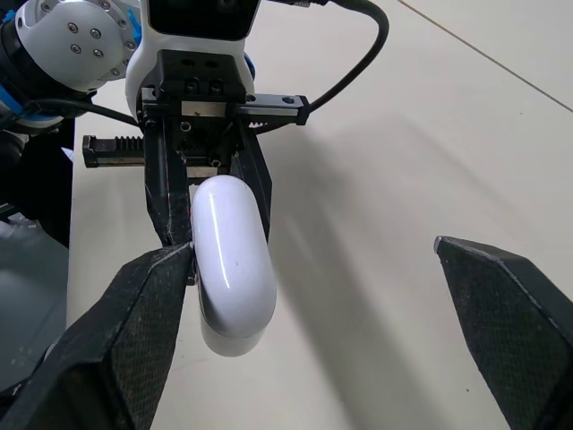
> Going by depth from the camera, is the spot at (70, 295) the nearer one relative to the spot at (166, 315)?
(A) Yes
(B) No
(B)
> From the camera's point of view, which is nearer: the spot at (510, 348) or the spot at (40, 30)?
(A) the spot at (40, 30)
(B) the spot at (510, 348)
(B)
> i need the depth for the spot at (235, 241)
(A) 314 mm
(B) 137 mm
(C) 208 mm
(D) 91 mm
(D)
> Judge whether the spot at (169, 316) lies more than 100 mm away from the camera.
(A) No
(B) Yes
(A)
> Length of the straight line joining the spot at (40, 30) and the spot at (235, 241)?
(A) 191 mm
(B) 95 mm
(A)
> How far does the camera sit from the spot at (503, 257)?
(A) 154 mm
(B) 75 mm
(B)
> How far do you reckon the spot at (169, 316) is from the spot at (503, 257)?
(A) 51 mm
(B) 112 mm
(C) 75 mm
(C)
